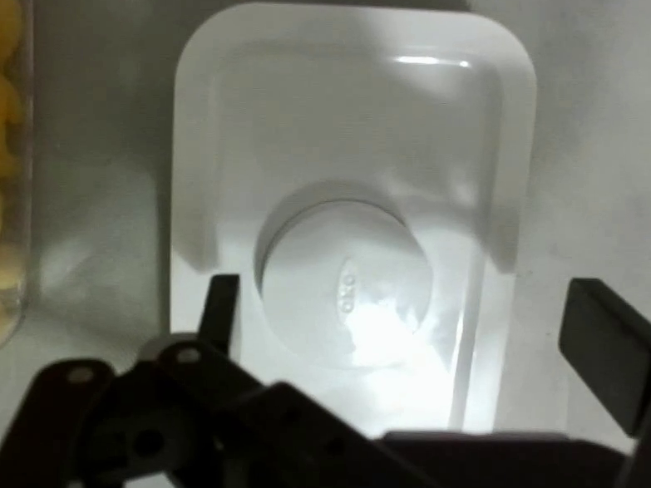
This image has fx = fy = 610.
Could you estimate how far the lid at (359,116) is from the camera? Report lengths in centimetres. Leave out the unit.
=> 19.4
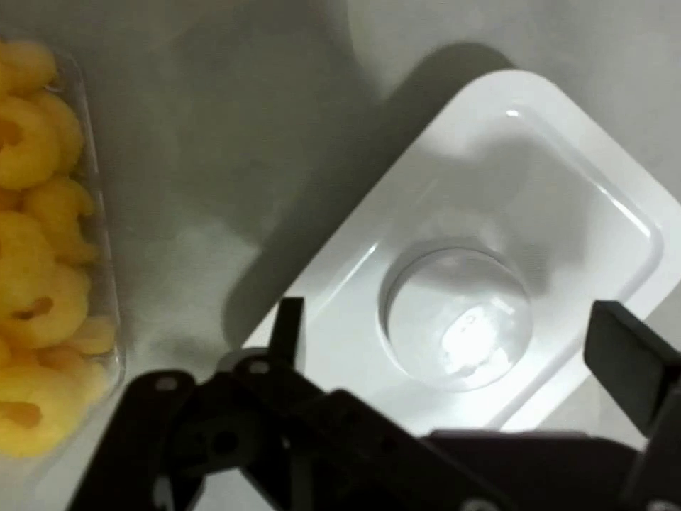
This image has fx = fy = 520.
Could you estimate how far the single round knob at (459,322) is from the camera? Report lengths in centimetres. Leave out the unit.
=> 20.9
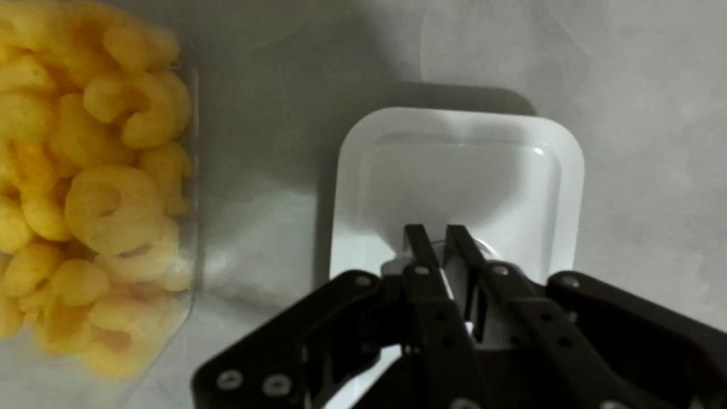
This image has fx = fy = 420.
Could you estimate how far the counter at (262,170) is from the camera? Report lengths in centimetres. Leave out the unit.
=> 20.7
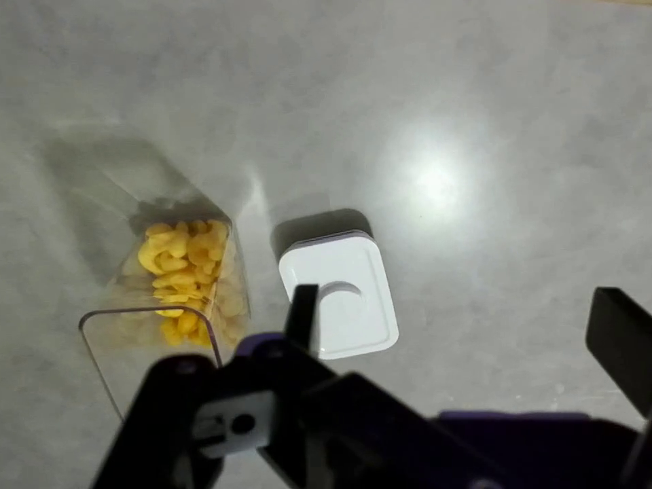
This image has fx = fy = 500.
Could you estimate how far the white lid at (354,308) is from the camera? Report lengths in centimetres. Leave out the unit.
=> 55.6
